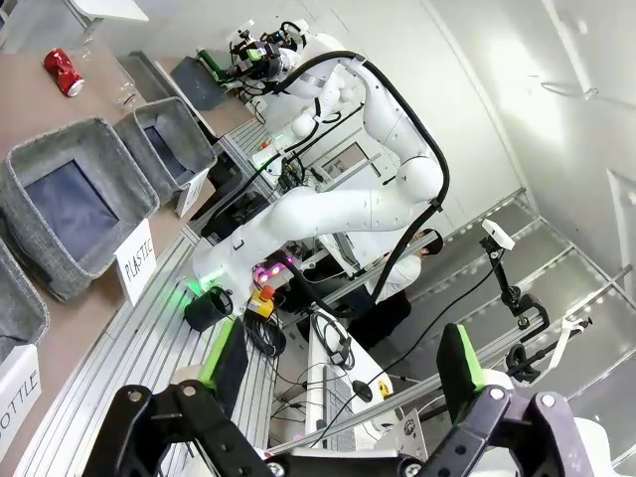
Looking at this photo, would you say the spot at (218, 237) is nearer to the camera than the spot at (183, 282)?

nope

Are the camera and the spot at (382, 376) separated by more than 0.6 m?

yep

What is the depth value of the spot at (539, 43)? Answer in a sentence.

Looking through the camera, the spot at (539, 43) is about 1.84 m away.

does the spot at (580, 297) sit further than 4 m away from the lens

nope

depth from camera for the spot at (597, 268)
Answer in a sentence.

From where the picture was taken, the spot at (597, 268) is about 2.48 m away.

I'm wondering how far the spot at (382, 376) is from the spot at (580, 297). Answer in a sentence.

The estimated distance from the spot at (382, 376) to the spot at (580, 297) is 2.12 m.

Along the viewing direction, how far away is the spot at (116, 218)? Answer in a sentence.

The distance between the camera and the spot at (116, 218) comes out to 0.62 m.

